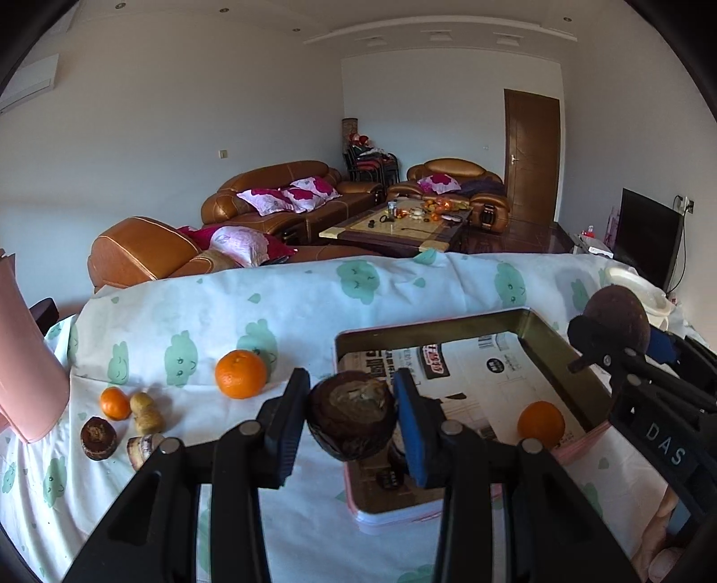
Q1. Is pixel (x=431, y=128) set back farther from the camera than pixel (x=318, y=372)? Write 1 for yes and 0 for no.
A1. 1

Q2. Please identify which of pixel (x=522, y=178) and pixel (x=559, y=309) is nearest the camera.
A2. pixel (x=559, y=309)

Q3. Figure out the depth difference between pixel (x=144, y=304) and the closer pixel (x=262, y=381)
(Unit: metres) Leave out the unit.
A3. 0.045

Q4. Depth to pixel (x=151, y=301), please. (Unit: metres) Leave out the unit.
A4. 0.275

Q5. Now find how far pixel (x=144, y=304) is from pixel (x=431, y=128). (Unit: metres) Leave out the unit.
A5. 4.451

Q6. Between pixel (x=318, y=372) and pixel (x=262, y=381), how far is it? (Unit: metres) Leave out the unit.
A6. 0.053

Q7. Tell me how far it is between pixel (x=559, y=309) and pixel (x=151, y=301). (Unit: metres) Leave out the unit.
A7. 0.503

